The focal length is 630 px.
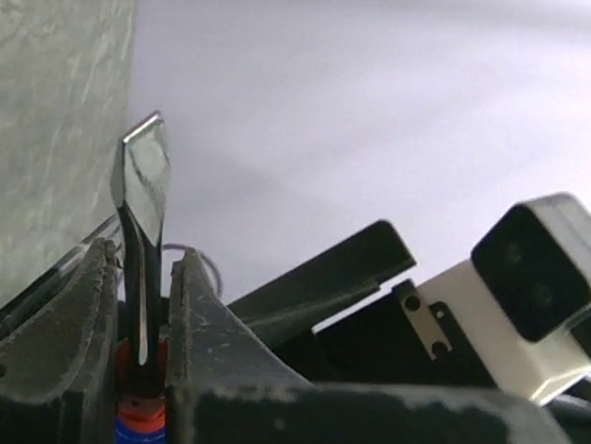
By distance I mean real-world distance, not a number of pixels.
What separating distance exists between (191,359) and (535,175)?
0.786 metres

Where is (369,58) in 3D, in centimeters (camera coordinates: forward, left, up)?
(76.5, -8.6, 19.6)

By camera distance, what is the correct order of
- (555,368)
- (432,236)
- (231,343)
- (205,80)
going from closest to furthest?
(231,343) < (555,368) < (205,80) < (432,236)

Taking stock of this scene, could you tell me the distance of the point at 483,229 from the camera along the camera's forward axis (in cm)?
81.6

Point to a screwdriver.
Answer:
(142, 193)

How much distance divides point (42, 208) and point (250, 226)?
0.368 meters

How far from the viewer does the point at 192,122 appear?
76.9 centimetres

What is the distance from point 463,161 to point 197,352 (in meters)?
0.750

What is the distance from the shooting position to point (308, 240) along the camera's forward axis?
0.810 meters

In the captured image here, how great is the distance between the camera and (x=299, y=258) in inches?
32.07

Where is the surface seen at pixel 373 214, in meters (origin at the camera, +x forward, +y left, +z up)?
(0.806, -0.093, 0.010)

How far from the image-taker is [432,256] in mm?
821

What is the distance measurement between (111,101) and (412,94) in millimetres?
360

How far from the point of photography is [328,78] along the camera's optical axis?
76.7cm

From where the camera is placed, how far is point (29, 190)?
429 mm

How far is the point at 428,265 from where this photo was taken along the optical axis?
82.3 centimetres

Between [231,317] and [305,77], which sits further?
[305,77]
